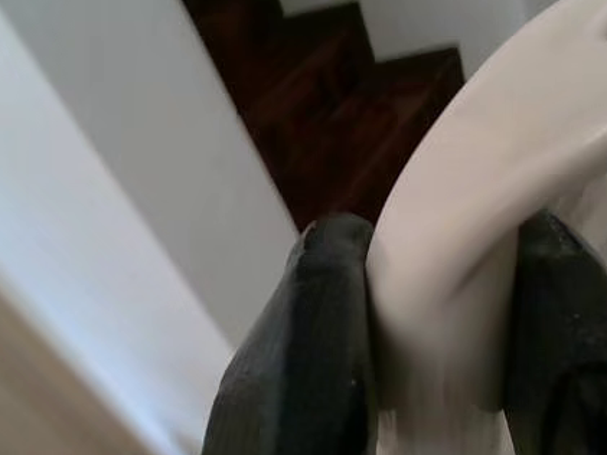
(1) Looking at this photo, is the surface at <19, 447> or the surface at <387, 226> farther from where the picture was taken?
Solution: The surface at <19, 447>
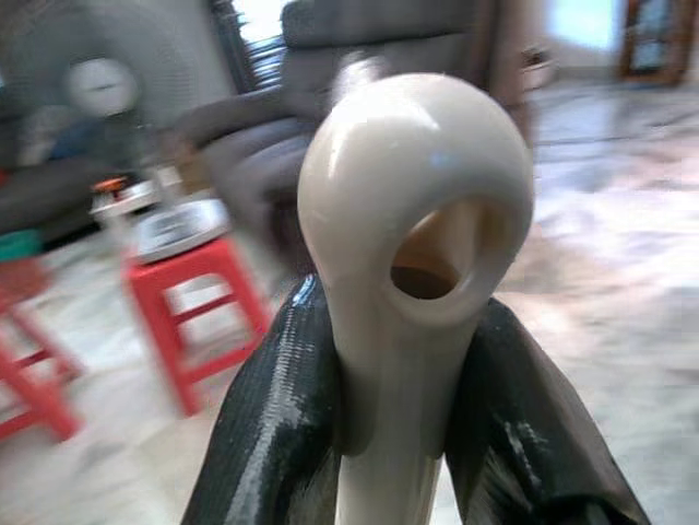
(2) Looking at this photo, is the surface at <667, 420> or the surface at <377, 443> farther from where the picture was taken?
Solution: The surface at <667, 420>
